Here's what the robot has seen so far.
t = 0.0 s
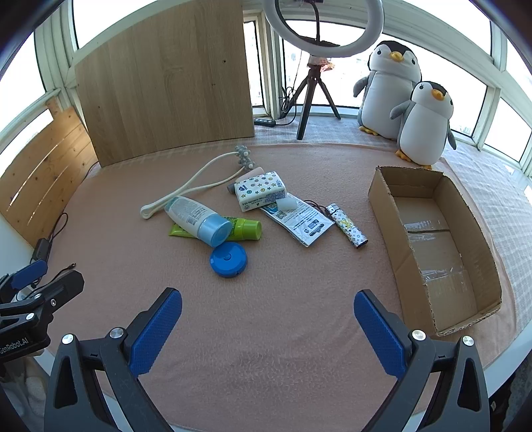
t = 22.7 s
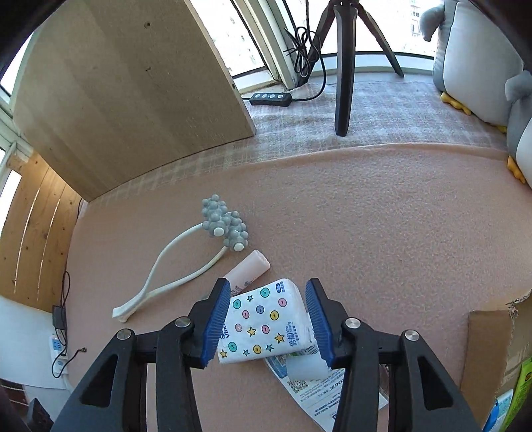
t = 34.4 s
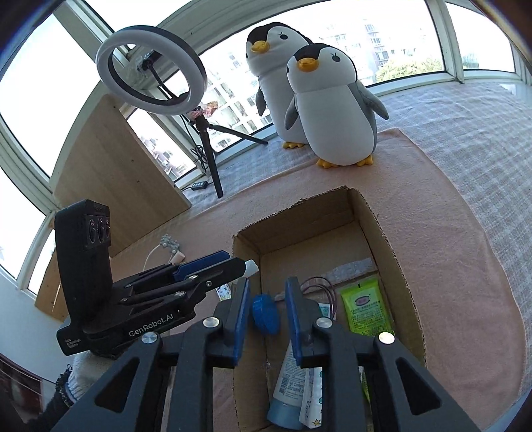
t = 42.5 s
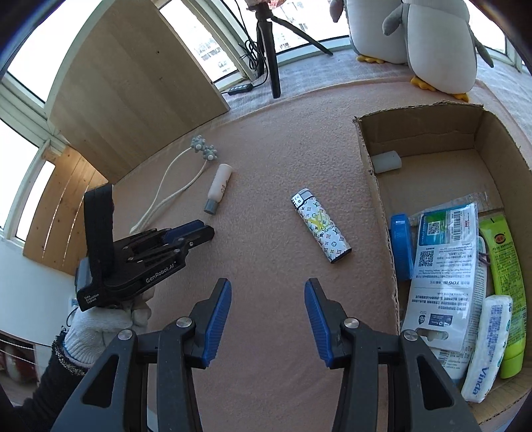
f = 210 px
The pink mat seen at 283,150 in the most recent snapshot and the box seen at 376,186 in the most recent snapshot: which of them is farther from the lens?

The pink mat

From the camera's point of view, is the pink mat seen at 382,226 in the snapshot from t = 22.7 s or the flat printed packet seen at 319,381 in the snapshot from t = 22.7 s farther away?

The pink mat

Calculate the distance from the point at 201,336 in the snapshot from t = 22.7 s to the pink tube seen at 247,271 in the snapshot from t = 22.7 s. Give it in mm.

99 mm

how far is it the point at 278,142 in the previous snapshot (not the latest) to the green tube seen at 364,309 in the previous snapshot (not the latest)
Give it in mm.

442 mm

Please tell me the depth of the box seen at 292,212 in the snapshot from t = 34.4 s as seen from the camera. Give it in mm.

256 mm

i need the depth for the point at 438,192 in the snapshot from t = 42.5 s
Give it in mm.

146 mm

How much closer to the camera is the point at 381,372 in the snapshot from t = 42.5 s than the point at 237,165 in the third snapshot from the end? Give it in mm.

121 mm

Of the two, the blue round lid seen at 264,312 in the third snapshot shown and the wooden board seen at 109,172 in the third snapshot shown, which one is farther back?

The wooden board

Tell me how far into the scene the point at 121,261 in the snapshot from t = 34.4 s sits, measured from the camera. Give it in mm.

630 mm

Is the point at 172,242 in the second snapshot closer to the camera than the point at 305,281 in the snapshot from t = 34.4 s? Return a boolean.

True

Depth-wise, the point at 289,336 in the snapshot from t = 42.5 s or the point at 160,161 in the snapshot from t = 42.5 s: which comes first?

The point at 289,336 in the snapshot from t = 42.5 s

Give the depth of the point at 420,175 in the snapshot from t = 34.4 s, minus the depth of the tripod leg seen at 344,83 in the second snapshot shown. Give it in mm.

81 mm

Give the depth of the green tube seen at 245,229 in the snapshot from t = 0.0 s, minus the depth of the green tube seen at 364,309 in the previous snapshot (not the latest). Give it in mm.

90 mm

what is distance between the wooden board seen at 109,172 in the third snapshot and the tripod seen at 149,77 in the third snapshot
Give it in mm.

302 mm

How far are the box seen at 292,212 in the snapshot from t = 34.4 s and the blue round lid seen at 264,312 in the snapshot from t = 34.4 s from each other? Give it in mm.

126 mm

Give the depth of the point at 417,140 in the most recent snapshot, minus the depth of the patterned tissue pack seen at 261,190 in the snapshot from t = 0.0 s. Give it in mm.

-159 mm

